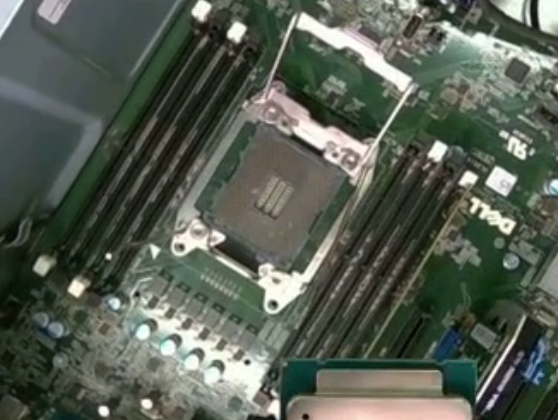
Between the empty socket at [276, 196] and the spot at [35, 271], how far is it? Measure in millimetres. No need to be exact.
Approximately 123 mm.
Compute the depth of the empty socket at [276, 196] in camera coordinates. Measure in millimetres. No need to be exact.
Approximately 346 mm.
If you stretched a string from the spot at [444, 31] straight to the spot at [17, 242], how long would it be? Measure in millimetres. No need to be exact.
Approximately 236 mm.
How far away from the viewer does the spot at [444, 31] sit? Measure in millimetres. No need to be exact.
Approximately 343 mm.
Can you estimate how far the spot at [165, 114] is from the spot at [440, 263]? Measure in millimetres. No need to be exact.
Approximately 160 mm.
